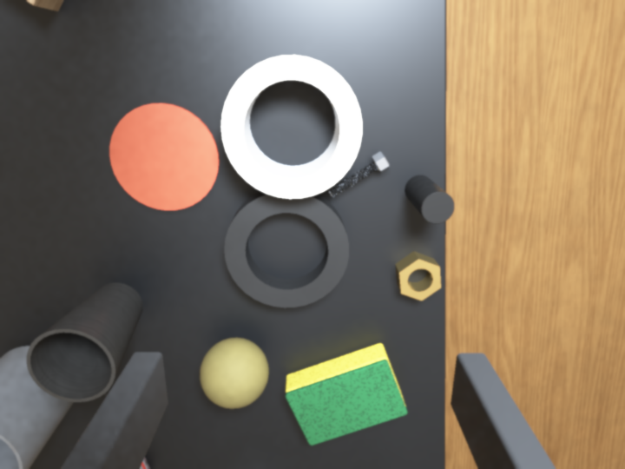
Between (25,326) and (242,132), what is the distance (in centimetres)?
31.2

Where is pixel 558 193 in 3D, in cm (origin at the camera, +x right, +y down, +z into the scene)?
(58.8, -9.8, 109.8)

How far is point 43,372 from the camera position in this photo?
0.38m

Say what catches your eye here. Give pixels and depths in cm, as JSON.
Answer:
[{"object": "ball", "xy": [233, 373], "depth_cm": 42.1}, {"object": "bolt", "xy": [361, 174], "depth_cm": 41.2}, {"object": "cylinder", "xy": [429, 199], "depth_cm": 36.7}, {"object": "coaster", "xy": [164, 156], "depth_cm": 40.8}, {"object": "nut", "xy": [422, 285], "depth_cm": 45.3}, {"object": "sponge", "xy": [345, 394], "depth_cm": 46.5}]

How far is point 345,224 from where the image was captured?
43.9 centimetres

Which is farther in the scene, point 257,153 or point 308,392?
point 308,392

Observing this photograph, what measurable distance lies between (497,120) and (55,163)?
0.92 m

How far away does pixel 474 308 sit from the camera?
119.8cm

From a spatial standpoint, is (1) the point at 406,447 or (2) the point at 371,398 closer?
(2) the point at 371,398

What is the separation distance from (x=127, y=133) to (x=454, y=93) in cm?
80.6

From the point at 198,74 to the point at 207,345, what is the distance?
0.27 metres

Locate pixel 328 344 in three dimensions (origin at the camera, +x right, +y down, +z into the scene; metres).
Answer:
(0.017, 0.116, 0.484)

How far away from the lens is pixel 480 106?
40.32 inches

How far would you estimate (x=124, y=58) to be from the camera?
0.38 meters

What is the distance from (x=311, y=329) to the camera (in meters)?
0.48

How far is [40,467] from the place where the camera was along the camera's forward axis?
52.8 centimetres

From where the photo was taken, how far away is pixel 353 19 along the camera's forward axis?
0.38m
